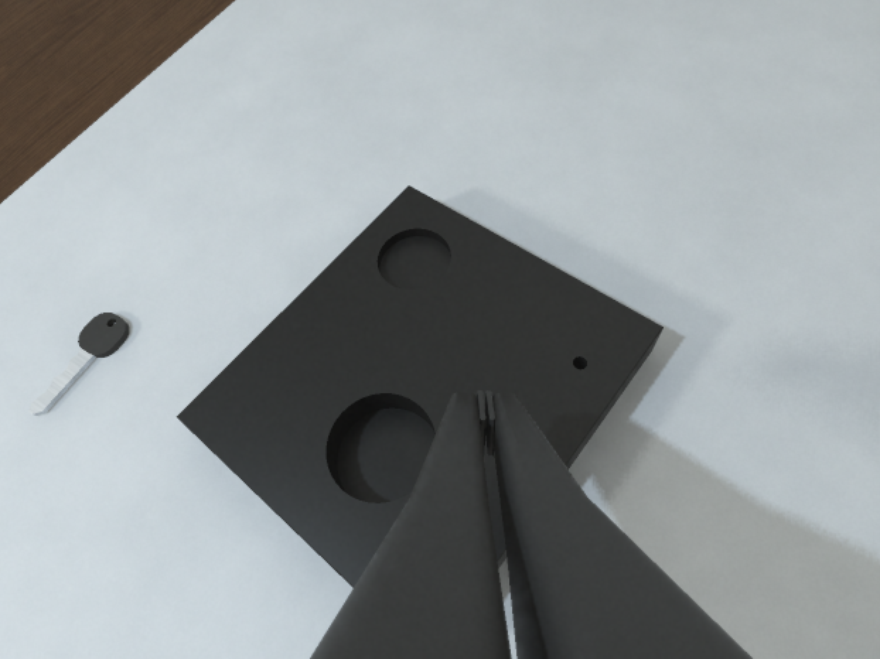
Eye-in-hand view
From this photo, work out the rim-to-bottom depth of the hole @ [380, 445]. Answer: 1.5 centimetres
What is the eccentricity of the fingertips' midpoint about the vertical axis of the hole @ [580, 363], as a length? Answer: 4.5 centimetres
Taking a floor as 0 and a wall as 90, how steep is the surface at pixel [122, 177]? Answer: 0°
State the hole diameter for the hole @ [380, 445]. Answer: 3.7 centimetres
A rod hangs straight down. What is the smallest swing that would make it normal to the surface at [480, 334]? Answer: 0°
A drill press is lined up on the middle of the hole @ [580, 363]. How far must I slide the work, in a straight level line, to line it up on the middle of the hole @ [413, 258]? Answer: 7.5 centimetres
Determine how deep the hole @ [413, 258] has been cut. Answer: 0.5 centimetres
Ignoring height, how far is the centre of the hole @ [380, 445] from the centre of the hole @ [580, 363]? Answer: 7.3 centimetres
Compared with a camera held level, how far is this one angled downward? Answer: 61°
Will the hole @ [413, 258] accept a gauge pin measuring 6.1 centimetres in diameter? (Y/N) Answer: N
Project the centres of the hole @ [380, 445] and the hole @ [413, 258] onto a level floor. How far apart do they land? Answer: 7.5 centimetres
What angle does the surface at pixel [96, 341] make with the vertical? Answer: 90°
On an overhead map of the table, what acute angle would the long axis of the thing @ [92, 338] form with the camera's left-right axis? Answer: 59°
